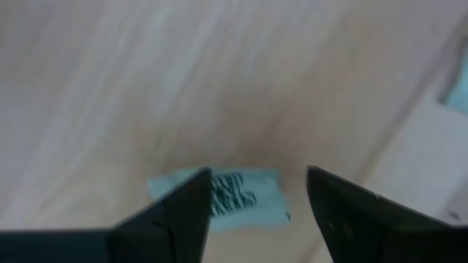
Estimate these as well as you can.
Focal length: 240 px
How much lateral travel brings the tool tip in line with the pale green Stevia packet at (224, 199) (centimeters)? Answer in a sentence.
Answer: That's 1.6 cm to the left.
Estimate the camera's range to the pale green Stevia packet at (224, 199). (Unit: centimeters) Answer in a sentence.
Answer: It's roughly 11.5 cm from the lens.
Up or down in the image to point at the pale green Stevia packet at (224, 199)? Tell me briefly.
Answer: Should be down.
